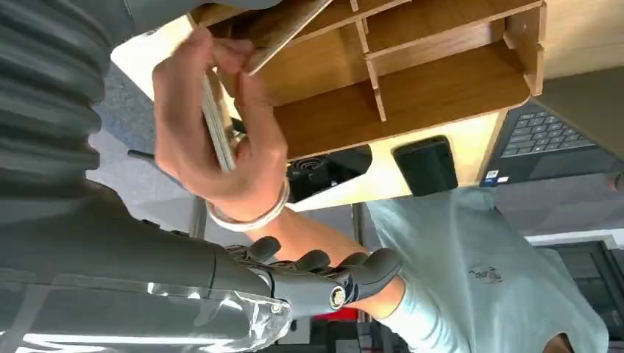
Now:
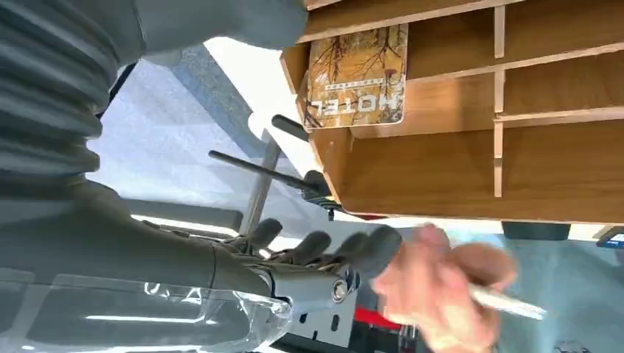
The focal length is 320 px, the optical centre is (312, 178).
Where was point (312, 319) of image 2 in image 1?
hidden
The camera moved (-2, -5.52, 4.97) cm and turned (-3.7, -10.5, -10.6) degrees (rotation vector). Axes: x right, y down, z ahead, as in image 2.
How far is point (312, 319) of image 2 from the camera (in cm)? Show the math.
Match in image 1: hidden, so can't triangulate
Depth by eye: about 97.9 cm
